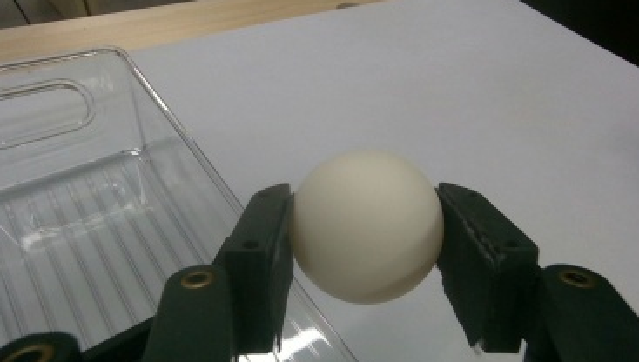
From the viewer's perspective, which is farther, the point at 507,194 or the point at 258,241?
the point at 507,194

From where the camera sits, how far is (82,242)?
20.5 cm

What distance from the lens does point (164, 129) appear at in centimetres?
18.6

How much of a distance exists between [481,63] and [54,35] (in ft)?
1.389

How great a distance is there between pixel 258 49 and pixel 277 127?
0.342 feet

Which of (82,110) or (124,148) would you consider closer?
(82,110)

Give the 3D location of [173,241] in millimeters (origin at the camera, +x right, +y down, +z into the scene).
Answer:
(-83, 34, 215)

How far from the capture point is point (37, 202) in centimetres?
21.5

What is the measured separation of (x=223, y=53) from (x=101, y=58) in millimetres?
153

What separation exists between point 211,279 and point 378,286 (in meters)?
0.038

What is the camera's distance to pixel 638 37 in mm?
742

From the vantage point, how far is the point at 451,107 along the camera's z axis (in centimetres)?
34.9

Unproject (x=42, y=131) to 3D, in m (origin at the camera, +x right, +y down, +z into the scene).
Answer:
(-0.152, -0.027, 0.209)

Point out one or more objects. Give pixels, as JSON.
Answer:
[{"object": "cream-white ball", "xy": [364, 225]}]

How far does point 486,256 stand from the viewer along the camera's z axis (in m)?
0.070

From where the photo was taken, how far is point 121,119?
0.755 feet

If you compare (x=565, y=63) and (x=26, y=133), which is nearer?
(x=26, y=133)

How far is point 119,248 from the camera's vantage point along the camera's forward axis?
0.679 ft
